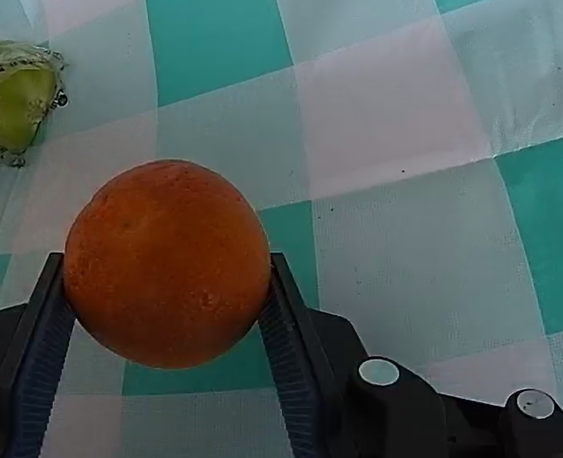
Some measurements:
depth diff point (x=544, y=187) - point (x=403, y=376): 6 centimetres.
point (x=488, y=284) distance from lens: 13 centimetres.
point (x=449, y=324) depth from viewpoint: 13 centimetres.
